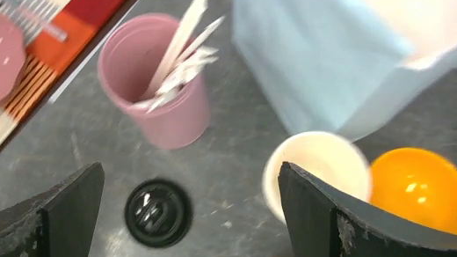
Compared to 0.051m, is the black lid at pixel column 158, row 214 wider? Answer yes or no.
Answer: yes
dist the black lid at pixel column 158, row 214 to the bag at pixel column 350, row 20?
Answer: 0.312m
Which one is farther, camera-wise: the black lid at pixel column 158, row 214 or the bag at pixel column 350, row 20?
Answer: the black lid
